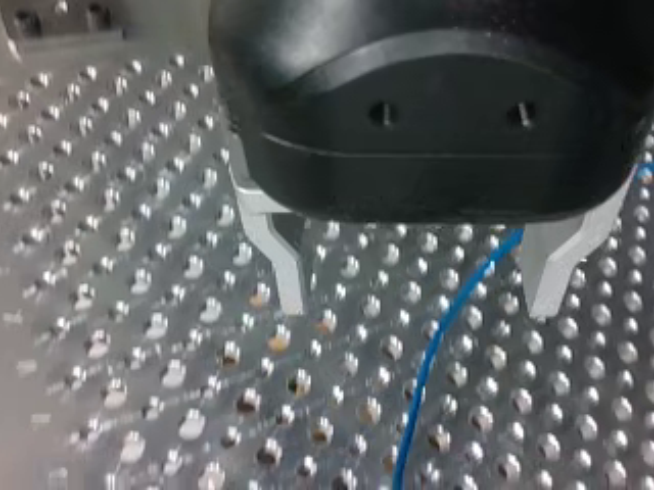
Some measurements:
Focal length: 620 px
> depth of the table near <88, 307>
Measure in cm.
about 23 centimetres
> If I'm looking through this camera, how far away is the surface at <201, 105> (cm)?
about 29 centimetres
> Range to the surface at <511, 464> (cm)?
about 23 centimetres
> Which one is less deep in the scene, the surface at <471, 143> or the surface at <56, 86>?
the surface at <471, 143>
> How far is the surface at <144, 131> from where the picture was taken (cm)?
about 28 centimetres
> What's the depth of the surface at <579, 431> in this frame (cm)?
about 24 centimetres
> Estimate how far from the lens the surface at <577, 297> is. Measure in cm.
about 27 centimetres
